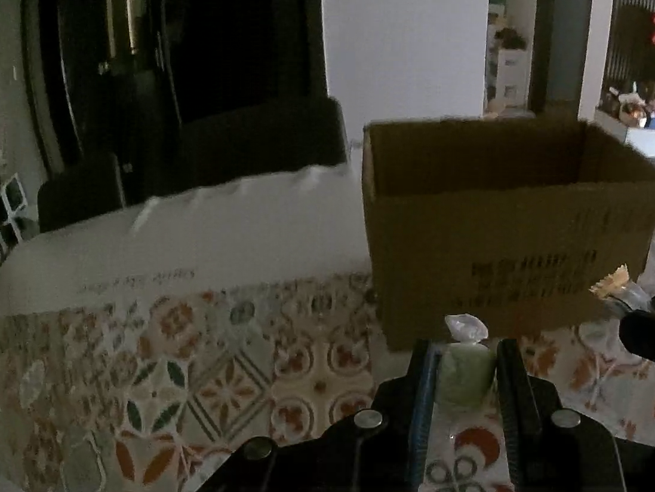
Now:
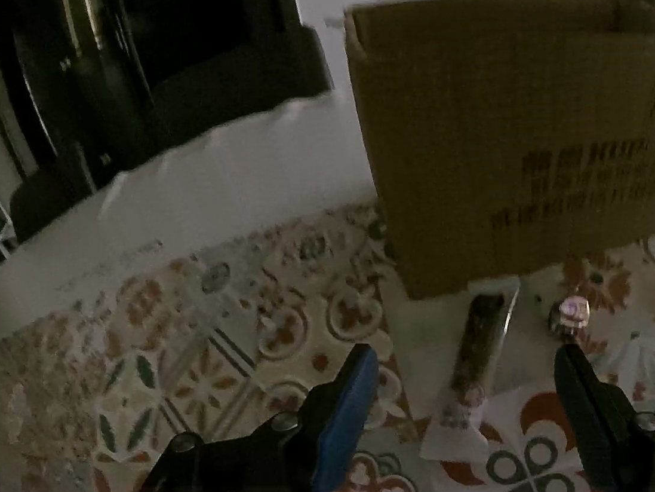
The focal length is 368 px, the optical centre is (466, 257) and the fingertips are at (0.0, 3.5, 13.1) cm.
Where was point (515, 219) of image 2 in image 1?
[467, 305]
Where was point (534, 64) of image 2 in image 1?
[483, 208]
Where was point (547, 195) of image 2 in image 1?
[490, 290]
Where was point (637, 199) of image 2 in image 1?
[565, 295]
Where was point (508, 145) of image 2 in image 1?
[463, 258]
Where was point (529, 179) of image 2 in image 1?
[477, 279]
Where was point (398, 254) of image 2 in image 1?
[383, 318]
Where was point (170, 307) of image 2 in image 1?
[201, 328]
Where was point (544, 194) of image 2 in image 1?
[488, 289]
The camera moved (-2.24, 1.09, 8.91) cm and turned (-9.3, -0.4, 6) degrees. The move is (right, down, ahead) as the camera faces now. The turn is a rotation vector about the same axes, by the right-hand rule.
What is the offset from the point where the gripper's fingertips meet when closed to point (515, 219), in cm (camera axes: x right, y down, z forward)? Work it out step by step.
In image 1: (467, 305)
Lens distortion: small
Without the rotation = (467, 305) rotated by (9.3, 0.4, -6) degrees = (471, 245)
Parallax in x = 471 − 515 = -44 px
Pixels from centre = 471 − 466 = 5 px
Depth = (focal length × move right − pixels from centre × move ahead) / parallax = (368 × (-2.24) − 5 × 8.91) / (-44) = (-824.32 − 44.55) / (-44) = -868.87 / (-44) = 19.7 cm
Right of the camera = (x − centre x) × depth / focal length = (515 − 466) × 19.7 / 368 = 2.6 cm
Down from the camera = (y − centre y) × depth / focal length = (219 − 257) × 19.7 / 368 = -2.0 cm
Offset = (right, down, depth) − fingertips = (2.6, -2.0, 19.7) − (0.0, 3.5, 13.1) = (2.6, -5.5, 6.6) cm
Would closing now pinch that exact spot? no
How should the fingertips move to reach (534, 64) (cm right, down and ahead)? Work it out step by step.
In image 1: (483, 208)
Lens distortion: too large to triangulate
Depth ≈ 13.1 cm
Right of the camera ≈ 2.7 cm
Down from the camera ≈ -7.7 cm
Offset = (right, down, depth) − fingertips = (2.7, -7.7, 13.1) − (0.0, 3.5, 13.1) = (2.7, -11.2, 0.0) cm
Would closing now pinch that exact spot? no
